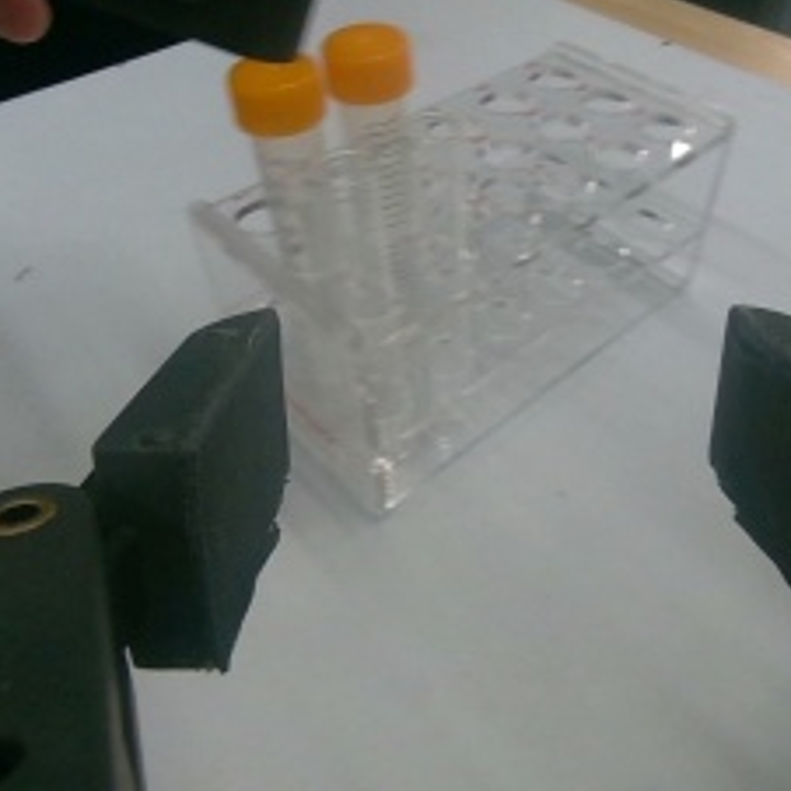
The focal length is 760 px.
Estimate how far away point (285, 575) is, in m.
0.216
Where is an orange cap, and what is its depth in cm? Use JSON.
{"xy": [369, 47], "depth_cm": 17.2}
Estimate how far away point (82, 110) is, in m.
0.400
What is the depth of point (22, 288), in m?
0.302
